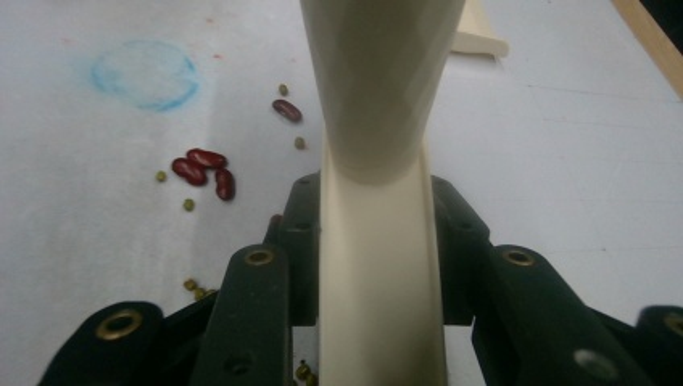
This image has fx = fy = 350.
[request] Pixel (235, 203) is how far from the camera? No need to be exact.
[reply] 6 inches
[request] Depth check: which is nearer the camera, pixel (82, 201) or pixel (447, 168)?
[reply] pixel (82, 201)
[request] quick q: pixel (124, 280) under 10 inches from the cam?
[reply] yes
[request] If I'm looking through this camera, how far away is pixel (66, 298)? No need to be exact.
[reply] 5 inches
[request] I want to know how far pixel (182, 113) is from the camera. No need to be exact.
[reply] 7 inches
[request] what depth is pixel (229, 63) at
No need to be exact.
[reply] 7 inches
